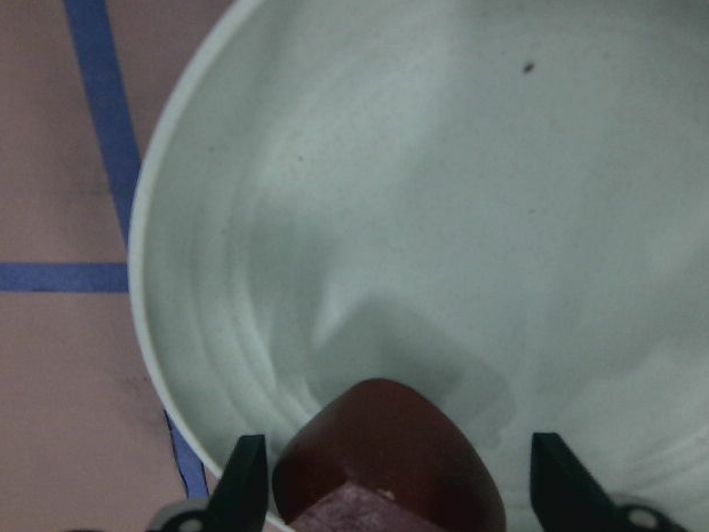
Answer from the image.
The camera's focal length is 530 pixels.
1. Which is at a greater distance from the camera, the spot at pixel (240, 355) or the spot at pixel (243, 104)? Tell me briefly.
The spot at pixel (240, 355).
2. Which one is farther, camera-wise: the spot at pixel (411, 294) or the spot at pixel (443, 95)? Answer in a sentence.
The more distant is the spot at pixel (411, 294).
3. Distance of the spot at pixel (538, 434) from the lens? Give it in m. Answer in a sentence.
It's 0.150 metres away.
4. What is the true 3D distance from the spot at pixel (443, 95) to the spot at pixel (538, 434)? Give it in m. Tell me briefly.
Roughly 0.097 metres.
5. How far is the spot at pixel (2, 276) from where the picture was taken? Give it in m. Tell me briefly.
Approximately 0.158 metres.
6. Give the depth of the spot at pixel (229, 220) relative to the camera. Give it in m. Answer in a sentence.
That's 0.133 metres.
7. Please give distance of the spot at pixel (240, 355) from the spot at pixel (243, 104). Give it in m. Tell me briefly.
Around 0.074 metres.
